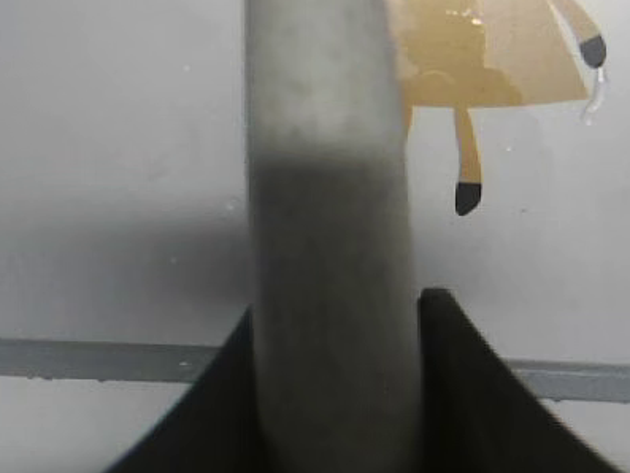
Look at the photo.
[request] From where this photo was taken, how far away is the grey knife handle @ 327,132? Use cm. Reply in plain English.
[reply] The grey knife handle @ 327,132 has a depth from the camera of 8.5cm.
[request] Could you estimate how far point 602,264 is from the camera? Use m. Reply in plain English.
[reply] From the lens, point 602,264 is about 0.160m away.
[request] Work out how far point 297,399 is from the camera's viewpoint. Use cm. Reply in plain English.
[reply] Looking through the camera, point 297,399 is about 8.8cm away.
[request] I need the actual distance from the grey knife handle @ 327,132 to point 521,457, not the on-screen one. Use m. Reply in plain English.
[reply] The vector from the grey knife handle @ 327,132 to point 521,457 has a length of 0.039m.
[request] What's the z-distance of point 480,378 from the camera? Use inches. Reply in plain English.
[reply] The camera is separated from point 480,378 by 3.6in.
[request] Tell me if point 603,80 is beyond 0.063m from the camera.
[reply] yes
